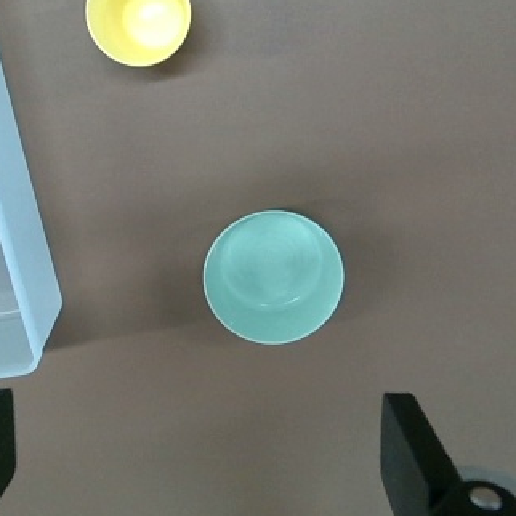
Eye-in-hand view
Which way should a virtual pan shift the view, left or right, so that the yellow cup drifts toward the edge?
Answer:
right
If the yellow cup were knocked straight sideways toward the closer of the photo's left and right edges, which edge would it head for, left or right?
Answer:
left
